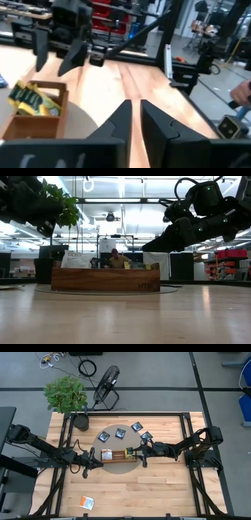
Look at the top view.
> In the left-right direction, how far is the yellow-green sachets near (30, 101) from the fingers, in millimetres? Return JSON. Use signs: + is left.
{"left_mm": 158}
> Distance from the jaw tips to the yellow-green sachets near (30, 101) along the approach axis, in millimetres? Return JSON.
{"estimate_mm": 136}
